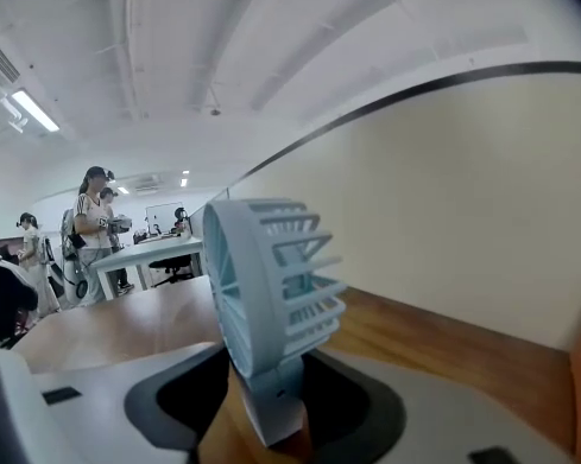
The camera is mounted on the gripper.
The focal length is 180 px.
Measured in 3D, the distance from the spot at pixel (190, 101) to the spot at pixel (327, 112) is three hundred twenty-four centimetres.
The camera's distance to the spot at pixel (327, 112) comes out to four hundred twenty-nine centimetres.
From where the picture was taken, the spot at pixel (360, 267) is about twenty-seven centimetres away.
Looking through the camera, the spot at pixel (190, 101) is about three hundred seven centimetres away.
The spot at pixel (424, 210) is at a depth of nineteen centimetres.
